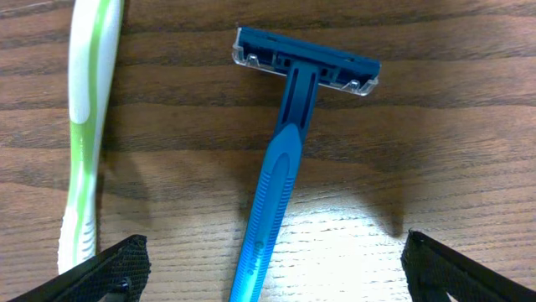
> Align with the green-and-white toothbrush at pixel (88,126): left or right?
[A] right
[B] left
B
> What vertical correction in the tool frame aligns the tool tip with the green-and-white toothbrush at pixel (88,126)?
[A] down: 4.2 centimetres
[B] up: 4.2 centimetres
B
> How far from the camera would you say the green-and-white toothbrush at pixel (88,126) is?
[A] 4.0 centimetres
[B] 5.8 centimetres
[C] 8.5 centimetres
C
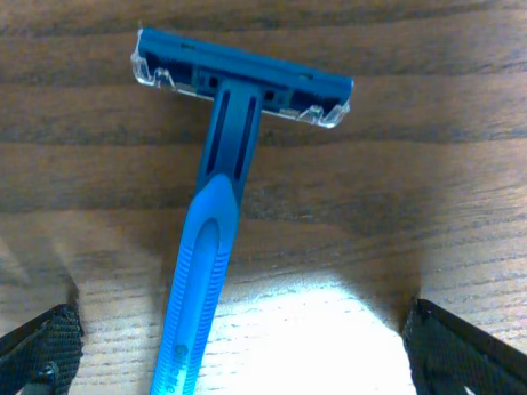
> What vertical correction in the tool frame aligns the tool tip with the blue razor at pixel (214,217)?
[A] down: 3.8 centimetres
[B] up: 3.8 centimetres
B
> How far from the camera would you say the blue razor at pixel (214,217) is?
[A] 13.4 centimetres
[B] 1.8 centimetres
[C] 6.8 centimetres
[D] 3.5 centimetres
C
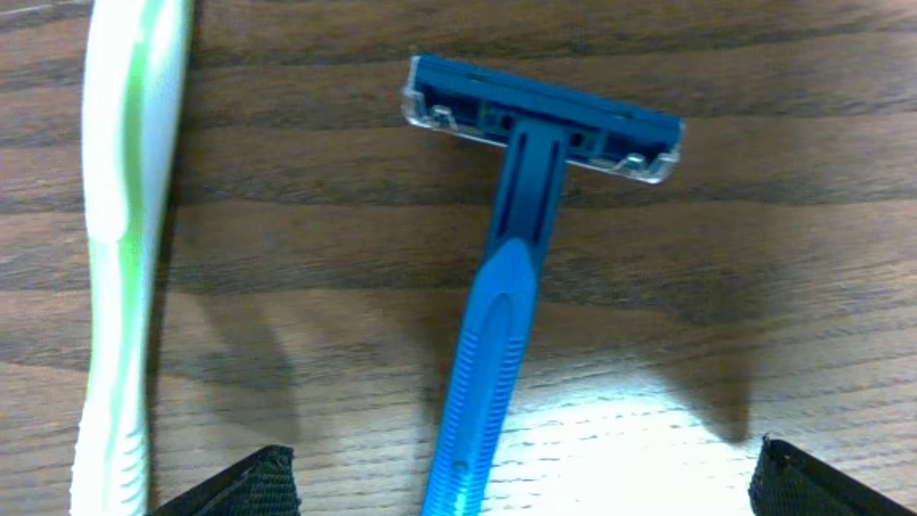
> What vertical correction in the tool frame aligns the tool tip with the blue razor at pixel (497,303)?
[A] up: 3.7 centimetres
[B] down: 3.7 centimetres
A
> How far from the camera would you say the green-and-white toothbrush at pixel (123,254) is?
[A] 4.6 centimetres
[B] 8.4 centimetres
B
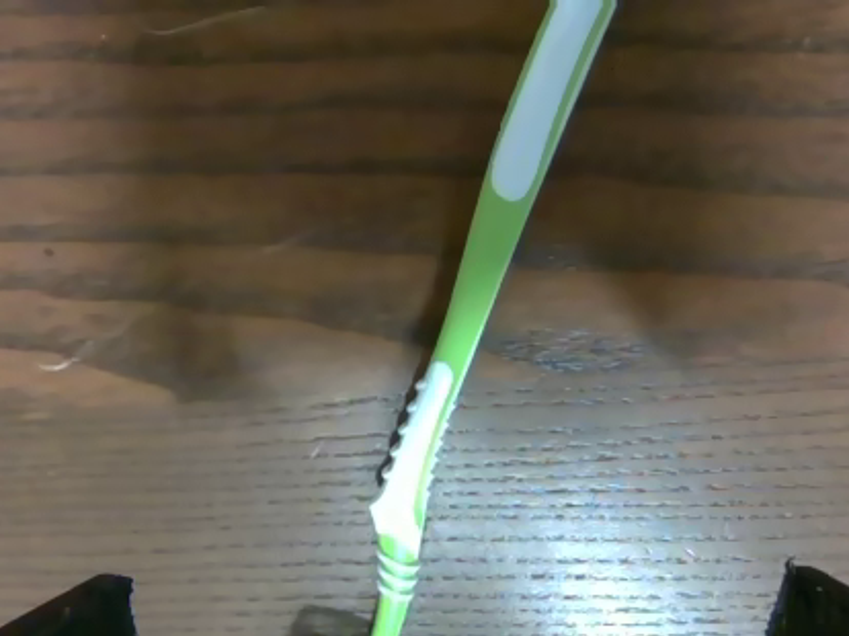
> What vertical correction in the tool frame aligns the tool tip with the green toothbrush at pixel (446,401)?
up: 1.2 centimetres
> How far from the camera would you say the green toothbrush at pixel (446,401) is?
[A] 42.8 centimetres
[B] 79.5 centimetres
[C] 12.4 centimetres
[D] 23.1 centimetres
C
